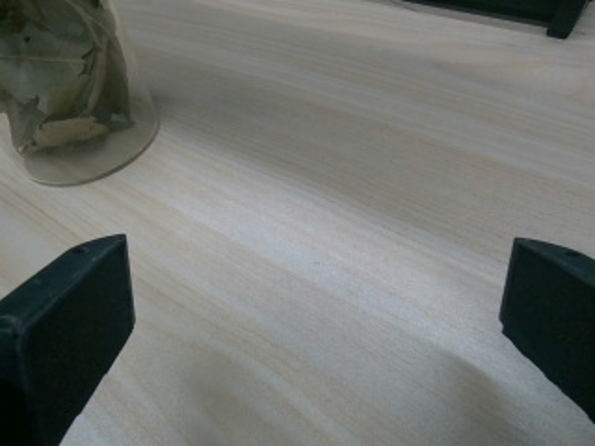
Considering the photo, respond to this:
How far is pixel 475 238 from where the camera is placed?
0.133 metres

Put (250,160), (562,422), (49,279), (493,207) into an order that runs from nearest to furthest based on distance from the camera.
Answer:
(49,279)
(562,422)
(493,207)
(250,160)

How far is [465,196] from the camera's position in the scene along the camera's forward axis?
0.145 meters

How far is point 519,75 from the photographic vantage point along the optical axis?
0.188m

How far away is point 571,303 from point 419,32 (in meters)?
0.188

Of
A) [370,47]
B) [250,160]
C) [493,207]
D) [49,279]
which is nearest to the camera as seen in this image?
[49,279]

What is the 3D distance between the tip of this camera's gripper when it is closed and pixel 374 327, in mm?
30

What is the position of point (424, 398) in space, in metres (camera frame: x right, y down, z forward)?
(0.032, 0.044, 0.103)

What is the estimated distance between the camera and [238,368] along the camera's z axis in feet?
0.364

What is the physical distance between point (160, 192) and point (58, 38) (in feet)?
0.204

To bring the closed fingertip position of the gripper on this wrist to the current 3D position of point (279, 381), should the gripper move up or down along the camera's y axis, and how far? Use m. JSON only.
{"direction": "down", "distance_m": 0.036}

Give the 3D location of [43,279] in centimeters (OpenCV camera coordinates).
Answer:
(-4.2, 0.9, 6.5)

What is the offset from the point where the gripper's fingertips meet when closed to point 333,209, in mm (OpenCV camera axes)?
(9, -11, 32)

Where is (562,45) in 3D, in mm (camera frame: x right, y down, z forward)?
(129, -87, 201)

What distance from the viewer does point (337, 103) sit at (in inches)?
7.27

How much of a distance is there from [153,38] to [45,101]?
12.1 cm

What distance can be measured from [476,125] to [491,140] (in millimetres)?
10

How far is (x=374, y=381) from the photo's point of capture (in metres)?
0.106

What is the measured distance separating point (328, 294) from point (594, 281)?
6.9 cm

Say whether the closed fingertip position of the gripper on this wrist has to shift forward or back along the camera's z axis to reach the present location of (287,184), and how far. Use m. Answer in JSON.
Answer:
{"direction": "forward", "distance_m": 0.042}

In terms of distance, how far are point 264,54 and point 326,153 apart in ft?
0.286

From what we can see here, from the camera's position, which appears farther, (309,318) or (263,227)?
(263,227)

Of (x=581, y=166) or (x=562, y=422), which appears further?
(x=581, y=166)

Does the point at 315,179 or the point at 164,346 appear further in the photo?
the point at 315,179

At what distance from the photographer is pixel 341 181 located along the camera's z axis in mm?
154

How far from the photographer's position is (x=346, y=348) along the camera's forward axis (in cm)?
11.3

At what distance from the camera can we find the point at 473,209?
0.141 meters
